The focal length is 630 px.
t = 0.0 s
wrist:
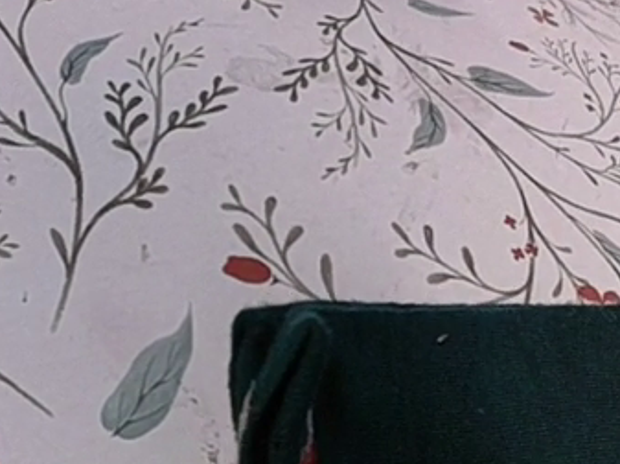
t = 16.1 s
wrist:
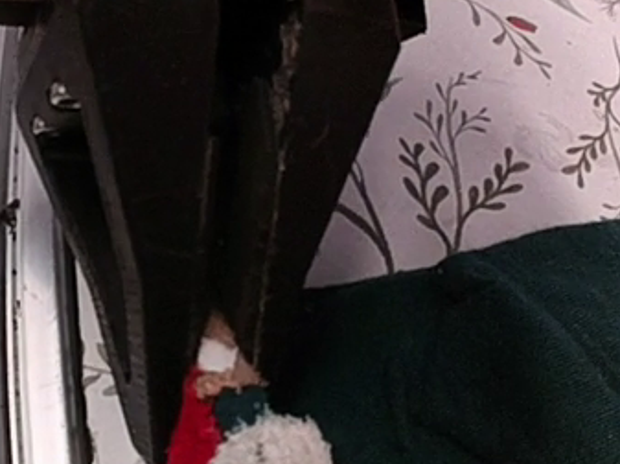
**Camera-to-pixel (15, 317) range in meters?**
0.13 meters

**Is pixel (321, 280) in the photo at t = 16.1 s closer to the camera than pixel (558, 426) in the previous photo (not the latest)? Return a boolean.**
false

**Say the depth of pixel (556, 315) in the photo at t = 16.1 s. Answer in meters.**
0.12 meters

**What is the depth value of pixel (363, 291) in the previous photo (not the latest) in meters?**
0.14 meters

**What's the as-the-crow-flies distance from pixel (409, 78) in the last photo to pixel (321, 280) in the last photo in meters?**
0.08 meters

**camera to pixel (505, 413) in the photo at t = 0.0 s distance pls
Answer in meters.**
0.11 meters

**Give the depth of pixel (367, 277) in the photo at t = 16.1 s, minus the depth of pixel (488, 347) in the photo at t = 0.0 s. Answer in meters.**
0.02 meters

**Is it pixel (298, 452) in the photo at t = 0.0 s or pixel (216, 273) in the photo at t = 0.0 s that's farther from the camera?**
pixel (216, 273) in the photo at t = 0.0 s

